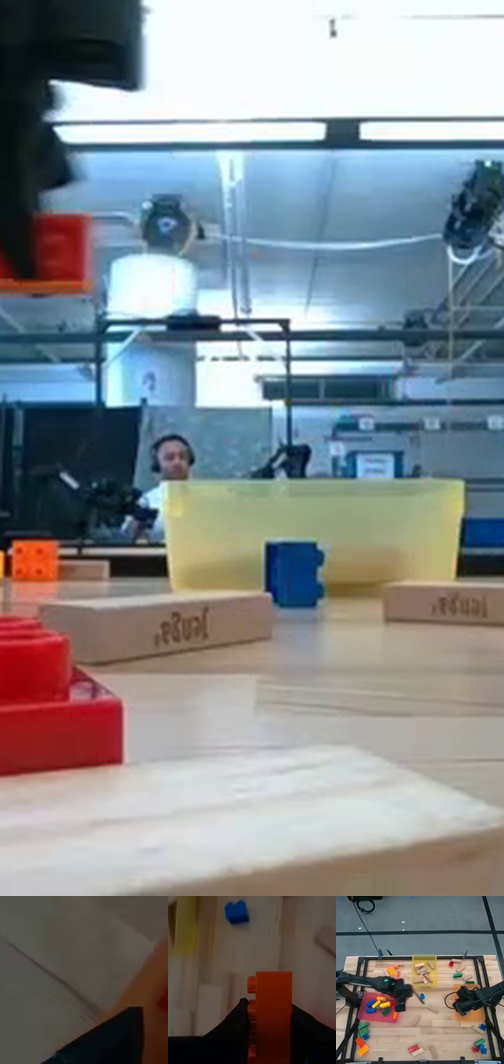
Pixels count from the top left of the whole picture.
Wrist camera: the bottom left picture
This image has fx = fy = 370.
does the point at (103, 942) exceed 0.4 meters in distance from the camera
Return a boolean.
False
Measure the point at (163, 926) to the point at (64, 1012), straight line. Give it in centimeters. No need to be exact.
7 centimeters
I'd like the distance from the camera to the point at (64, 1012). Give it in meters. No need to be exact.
0.22 meters
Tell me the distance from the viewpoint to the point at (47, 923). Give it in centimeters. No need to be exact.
22 centimeters
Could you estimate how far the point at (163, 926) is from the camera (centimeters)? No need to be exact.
21 centimeters
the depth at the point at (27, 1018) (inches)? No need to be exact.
9 inches
